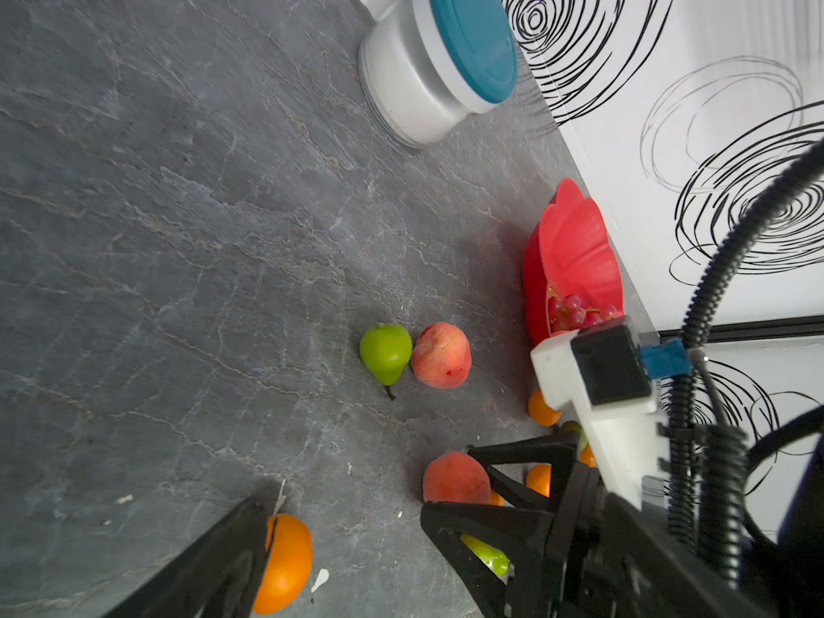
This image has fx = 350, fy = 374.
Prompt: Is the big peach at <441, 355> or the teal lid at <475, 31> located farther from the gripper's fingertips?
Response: The teal lid.

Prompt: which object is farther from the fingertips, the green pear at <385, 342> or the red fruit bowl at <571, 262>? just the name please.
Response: The red fruit bowl.

